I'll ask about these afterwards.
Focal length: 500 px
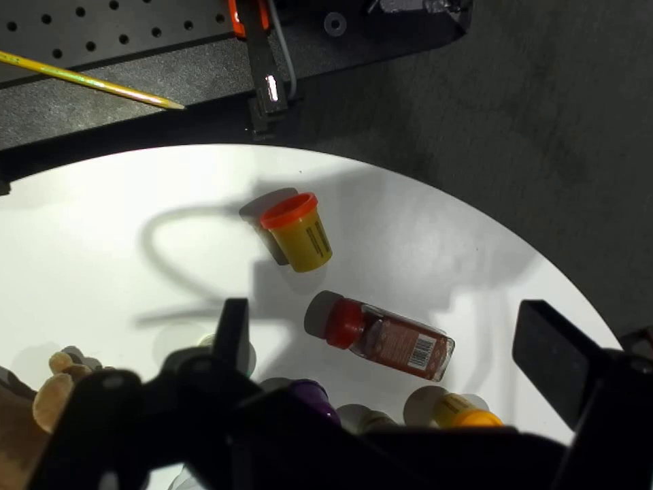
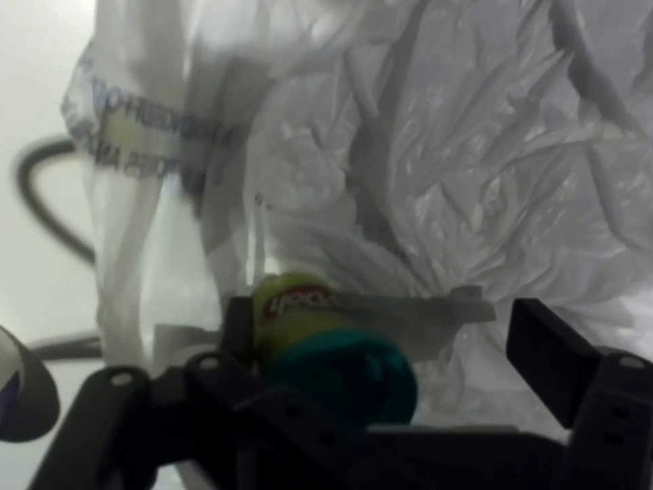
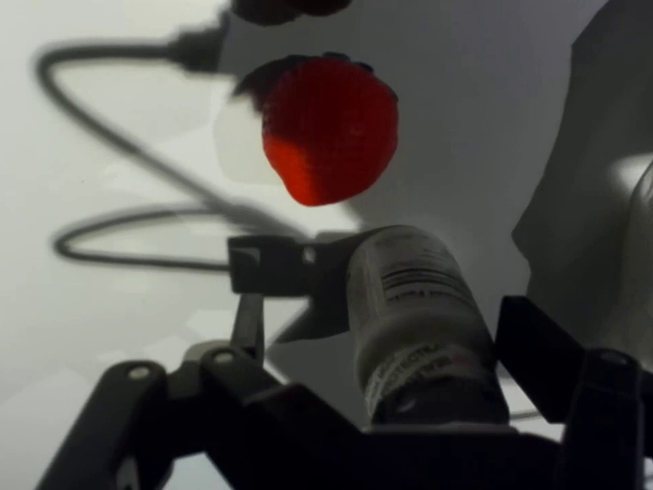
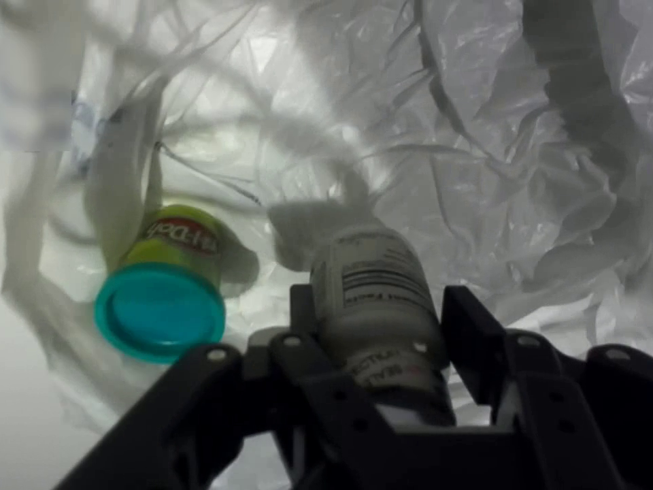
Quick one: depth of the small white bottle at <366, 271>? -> 151 millimeters
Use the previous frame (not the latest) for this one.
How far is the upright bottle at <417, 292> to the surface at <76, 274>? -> 155 millimeters
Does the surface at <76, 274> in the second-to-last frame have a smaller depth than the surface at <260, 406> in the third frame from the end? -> nope
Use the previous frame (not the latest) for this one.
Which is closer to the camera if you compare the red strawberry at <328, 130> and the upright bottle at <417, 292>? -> the red strawberry
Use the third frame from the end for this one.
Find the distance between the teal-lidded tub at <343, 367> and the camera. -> 143 millimeters
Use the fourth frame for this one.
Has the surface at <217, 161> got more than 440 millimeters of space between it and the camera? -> nope
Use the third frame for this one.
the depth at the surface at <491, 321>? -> 241 millimeters
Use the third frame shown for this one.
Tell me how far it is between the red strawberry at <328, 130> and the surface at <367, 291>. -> 69 millimeters
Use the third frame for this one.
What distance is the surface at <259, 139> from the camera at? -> 192 millimeters
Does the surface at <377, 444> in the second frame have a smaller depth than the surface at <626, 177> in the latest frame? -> yep
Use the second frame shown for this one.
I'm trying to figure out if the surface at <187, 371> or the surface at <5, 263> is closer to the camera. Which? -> the surface at <187, 371>
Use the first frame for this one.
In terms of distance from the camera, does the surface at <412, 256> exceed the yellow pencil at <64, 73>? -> yep
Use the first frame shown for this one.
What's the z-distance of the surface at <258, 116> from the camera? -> 416 millimeters
